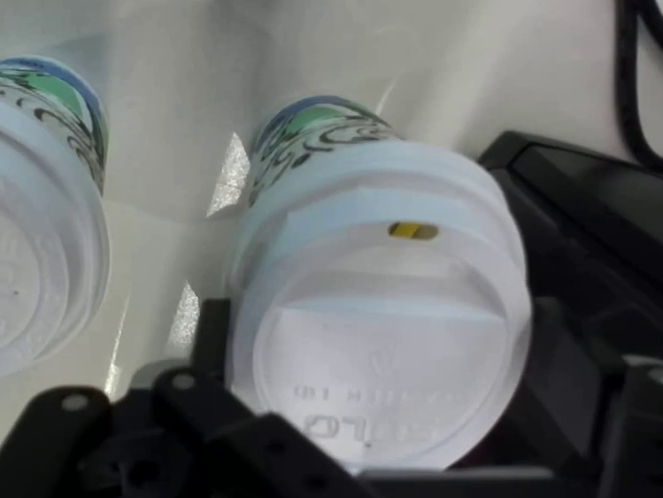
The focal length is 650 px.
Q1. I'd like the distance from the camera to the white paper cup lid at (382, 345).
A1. Approximately 6.1 inches

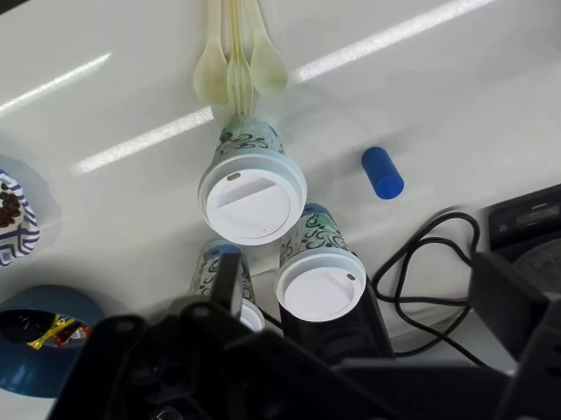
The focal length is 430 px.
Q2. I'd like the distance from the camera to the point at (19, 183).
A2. Approximately 17.9 inches

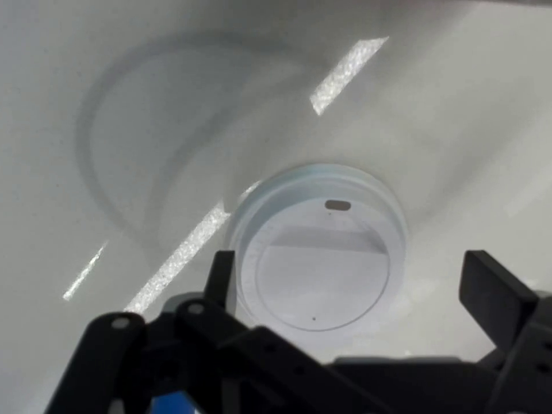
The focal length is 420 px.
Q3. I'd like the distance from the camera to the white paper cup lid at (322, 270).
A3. Approximately 8.4 inches

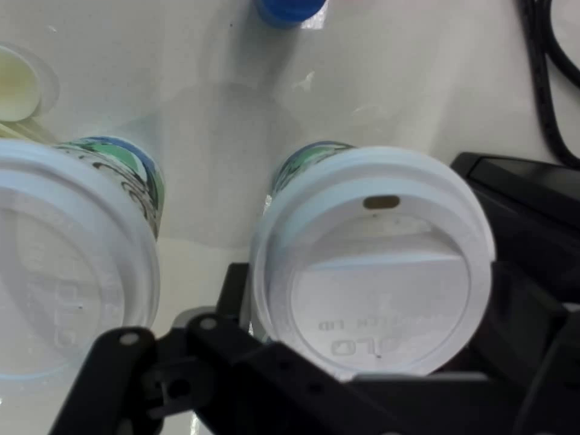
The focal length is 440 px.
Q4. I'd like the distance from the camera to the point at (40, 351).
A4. Approximately 5.8 inches

